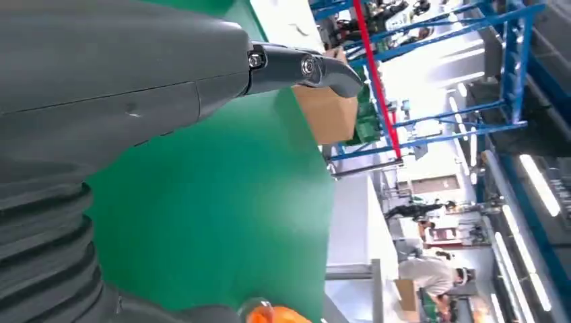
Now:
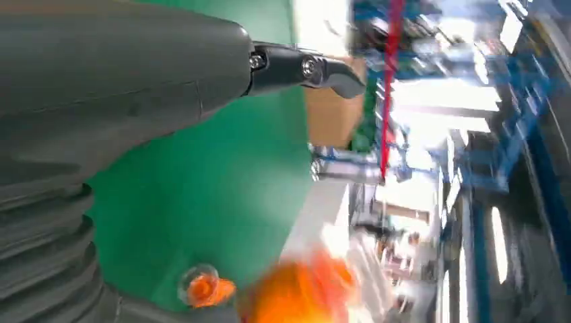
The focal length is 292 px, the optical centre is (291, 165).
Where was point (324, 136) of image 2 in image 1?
[330, 136]
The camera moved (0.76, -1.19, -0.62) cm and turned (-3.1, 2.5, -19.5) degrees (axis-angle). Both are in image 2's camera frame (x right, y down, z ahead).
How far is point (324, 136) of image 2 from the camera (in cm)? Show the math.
Match in image 1: (330, 136)
Lens distortion: small
Corrected for the turn = (330, 136) rotated by (3.1, -2.5, 19.5) degrees = (328, 133)
Disparity in x = 328 − 324 = 4 px, too small to triangulate
Estimated depth ≈ 87.1 cm
